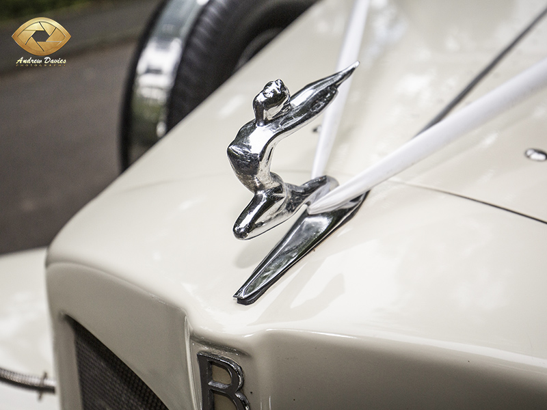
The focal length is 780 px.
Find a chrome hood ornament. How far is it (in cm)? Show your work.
Pixel: (273, 185)
Edges: (252, 302), (281, 80)
Span in pixels = √((281 − 252)² + (302 − 80)²) = 224 px
True span ≈ 15.0 cm
Depth = focal length × true span ÷ span in pixels = 780 × 15.0 ÷ 224 = 52.2 cm
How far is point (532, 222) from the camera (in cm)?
54.6
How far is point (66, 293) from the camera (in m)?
0.612
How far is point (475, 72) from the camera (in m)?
0.702
